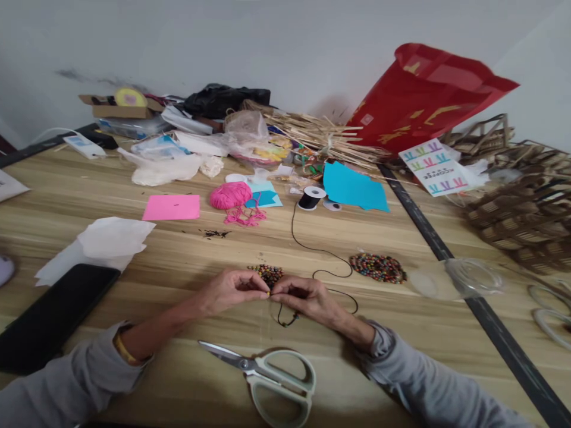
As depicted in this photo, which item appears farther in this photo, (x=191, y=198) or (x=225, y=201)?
(x=191, y=198)

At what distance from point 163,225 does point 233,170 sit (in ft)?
1.12

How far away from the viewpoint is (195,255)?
0.34 metres

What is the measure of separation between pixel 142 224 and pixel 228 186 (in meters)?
0.22

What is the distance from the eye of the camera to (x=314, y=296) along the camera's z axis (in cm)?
28.6

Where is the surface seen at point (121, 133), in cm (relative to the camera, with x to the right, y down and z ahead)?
(-59.1, -38.7, 60.5)

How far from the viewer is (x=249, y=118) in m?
0.59

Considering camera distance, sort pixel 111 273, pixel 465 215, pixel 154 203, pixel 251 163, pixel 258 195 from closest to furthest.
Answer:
pixel 111 273
pixel 154 203
pixel 258 195
pixel 251 163
pixel 465 215

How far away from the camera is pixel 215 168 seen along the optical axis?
55.3 cm

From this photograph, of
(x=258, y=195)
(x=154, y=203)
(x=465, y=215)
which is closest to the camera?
(x=154, y=203)

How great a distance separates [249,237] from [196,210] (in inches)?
6.43

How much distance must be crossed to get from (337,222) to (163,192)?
479 millimetres

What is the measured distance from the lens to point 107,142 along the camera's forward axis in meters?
0.52

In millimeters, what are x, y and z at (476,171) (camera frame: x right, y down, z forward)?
(752, -225, 846)

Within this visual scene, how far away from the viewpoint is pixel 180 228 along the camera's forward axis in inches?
15.13

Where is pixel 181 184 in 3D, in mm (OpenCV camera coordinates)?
(-295, -112, 495)

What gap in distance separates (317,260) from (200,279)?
24.3 centimetres

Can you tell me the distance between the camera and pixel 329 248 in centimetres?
44.5

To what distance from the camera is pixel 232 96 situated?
64.3 centimetres

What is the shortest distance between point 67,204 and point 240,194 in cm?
39.4

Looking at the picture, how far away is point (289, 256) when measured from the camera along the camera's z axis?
397 mm

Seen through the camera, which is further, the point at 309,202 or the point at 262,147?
the point at 262,147
